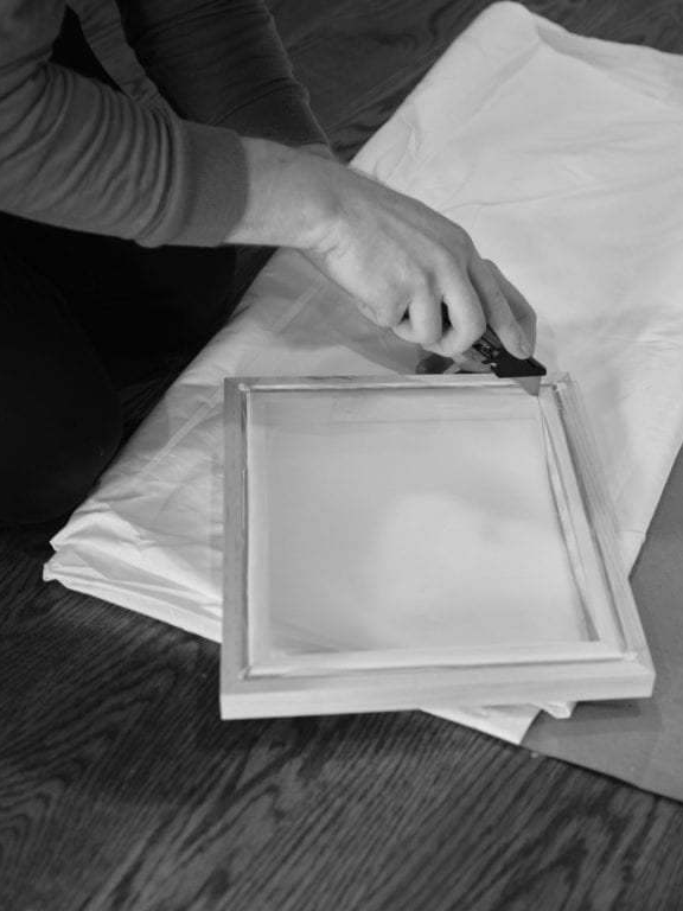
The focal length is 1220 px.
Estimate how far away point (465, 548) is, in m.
1.02
